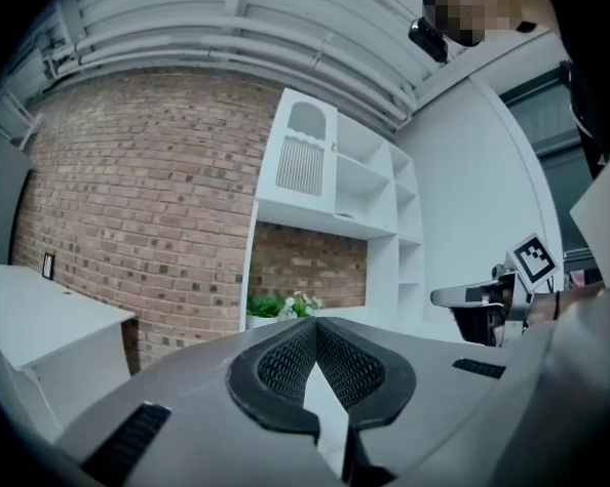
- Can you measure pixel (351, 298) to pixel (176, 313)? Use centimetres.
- 98.5 cm
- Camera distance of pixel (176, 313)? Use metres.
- 0.591 m
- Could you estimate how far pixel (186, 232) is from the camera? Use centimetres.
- 65.7 cm
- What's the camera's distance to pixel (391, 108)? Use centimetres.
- 103.3 cm
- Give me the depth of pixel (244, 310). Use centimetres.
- 44.9 cm
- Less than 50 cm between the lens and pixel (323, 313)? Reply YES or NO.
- NO
